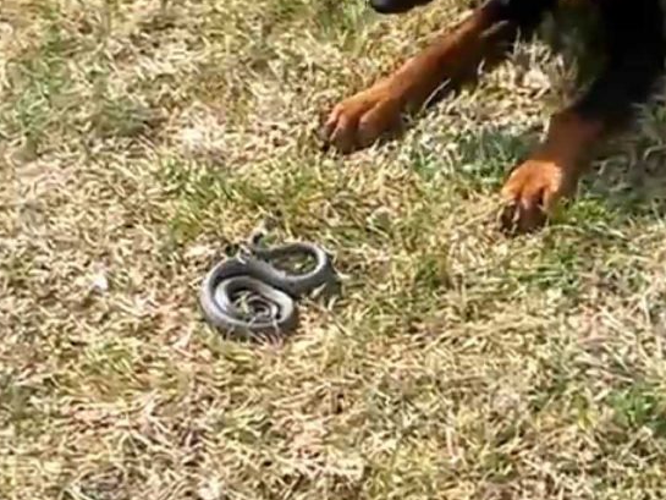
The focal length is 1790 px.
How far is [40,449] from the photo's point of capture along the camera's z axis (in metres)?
3.00

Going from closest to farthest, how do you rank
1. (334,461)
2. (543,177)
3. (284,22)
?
(334,461), (543,177), (284,22)

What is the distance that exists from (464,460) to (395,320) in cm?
39

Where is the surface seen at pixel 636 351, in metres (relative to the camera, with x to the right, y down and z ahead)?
(0.54, 0.18, 3.16)

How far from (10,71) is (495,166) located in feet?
3.67

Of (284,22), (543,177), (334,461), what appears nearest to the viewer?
(334,461)

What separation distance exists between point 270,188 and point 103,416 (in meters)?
0.69

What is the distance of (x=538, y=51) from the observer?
3931 millimetres

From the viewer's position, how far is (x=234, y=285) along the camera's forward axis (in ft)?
10.9

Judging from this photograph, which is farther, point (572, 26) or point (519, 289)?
point (572, 26)

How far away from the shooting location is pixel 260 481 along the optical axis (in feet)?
9.61

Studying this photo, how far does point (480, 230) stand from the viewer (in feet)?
11.3

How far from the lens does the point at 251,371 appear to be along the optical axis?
3.15 meters

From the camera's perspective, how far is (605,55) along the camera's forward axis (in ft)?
12.5

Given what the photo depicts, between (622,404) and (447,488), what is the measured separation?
1.14 feet

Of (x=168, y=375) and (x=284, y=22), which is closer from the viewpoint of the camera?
(x=168, y=375)

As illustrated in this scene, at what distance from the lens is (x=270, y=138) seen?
3751 mm

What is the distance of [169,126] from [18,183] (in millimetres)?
361

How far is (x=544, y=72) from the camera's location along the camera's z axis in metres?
3.89

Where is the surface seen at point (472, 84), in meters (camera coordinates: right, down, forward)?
(0.30, -0.36, 3.85)

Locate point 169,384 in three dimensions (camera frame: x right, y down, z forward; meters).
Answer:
(-0.29, 0.23, 3.12)

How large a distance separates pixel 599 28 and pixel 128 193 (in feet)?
3.59

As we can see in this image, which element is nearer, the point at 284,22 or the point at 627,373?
the point at 627,373
